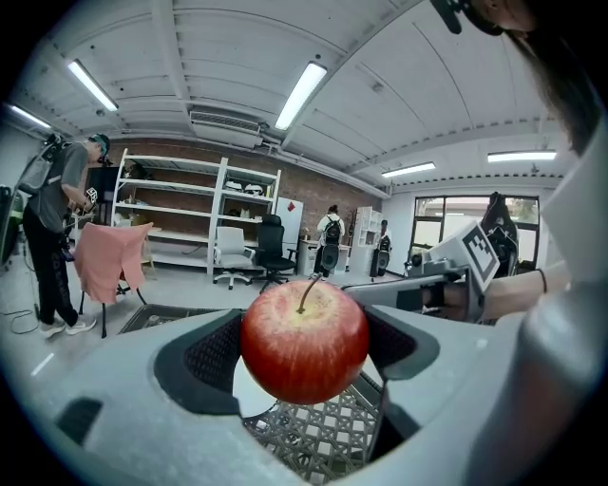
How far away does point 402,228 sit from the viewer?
4.299m

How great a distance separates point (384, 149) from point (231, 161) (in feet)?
10.871

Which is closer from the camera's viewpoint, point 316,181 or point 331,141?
point 331,141

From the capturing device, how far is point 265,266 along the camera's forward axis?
1.947 metres

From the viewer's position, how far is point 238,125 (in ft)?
6.647

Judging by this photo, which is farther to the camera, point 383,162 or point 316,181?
point 316,181

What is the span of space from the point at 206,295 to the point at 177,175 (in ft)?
8.445

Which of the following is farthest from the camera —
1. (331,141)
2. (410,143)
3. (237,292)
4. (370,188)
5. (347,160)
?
(370,188)

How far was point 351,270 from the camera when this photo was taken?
13.964 feet

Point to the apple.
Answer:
[304, 340]

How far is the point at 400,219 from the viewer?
434.9 cm

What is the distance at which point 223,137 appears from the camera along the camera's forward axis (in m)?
2.292

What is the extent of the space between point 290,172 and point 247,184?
1.093 metres

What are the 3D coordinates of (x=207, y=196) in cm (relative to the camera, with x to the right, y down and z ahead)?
(-199.6, -91.3, 257.4)

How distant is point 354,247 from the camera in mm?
4270

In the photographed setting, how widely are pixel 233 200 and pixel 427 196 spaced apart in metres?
5.455

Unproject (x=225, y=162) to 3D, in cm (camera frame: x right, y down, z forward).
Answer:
(-134.2, -132.4, 210.1)

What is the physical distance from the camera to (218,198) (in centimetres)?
213.2
